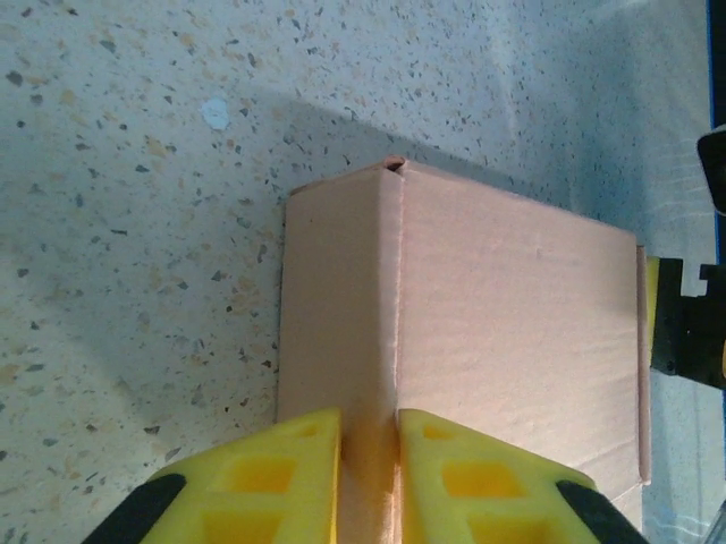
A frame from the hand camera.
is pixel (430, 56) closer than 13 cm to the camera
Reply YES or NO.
NO

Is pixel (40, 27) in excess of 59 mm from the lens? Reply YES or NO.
YES

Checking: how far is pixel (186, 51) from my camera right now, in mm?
106

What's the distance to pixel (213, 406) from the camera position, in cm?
10.7

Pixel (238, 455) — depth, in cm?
7.0

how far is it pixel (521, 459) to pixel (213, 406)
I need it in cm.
7.2

